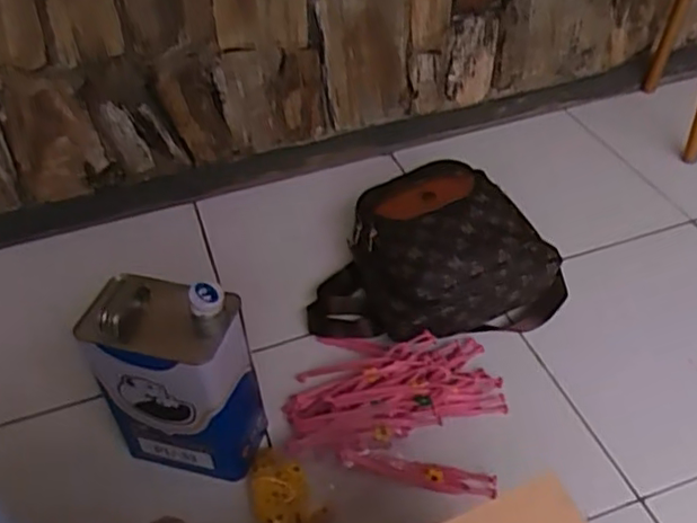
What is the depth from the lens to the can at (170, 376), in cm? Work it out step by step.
Edge pixels: (171, 281), (171, 467)
True size across the view ≈ 22.3 cm
Size in pixels = 467 - 281 = 186 px
Focal length ≈ 690 px
Depth = focal length × true size / size in pixels = 690 × 22.3 / 186 = 82.7 cm
